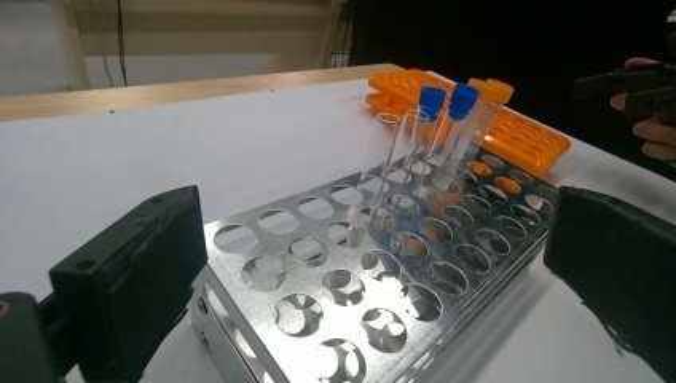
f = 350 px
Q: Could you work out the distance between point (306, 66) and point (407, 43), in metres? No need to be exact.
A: That's roughly 0.65 m.
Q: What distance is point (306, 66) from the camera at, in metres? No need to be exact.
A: Point (306, 66) sits about 1.94 m away.
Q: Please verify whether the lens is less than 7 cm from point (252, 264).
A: no
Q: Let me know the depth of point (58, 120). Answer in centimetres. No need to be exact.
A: Close to 33 cm.
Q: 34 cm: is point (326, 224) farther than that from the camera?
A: no
